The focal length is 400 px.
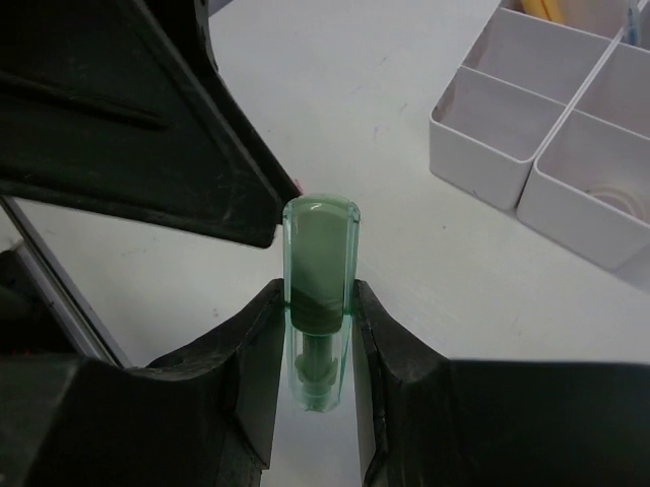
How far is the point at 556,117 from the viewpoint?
11.94 inches

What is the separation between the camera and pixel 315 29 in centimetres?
54.3

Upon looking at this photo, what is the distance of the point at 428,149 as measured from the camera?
409 millimetres

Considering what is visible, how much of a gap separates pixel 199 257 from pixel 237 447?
1.127ft

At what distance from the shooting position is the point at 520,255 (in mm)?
338

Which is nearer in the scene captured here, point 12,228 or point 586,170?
point 586,170

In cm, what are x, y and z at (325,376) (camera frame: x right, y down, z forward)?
(-0.3, 5.2, 15.2)

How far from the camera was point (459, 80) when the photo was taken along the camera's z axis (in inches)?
13.37

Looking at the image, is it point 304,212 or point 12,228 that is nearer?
point 304,212

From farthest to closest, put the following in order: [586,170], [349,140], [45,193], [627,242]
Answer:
[349,140] > [586,170] > [627,242] > [45,193]

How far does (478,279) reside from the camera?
0.334 m

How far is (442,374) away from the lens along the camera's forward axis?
0.110ft

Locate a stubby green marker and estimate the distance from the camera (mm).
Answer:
(319, 244), 134 mm

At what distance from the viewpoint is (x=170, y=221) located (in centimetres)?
9.5

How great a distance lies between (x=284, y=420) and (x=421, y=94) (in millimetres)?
362

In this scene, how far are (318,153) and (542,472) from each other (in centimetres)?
42.0

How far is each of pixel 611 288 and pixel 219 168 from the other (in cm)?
33.2

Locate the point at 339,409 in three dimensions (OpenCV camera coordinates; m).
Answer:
(0.004, 0.129, 0.304)
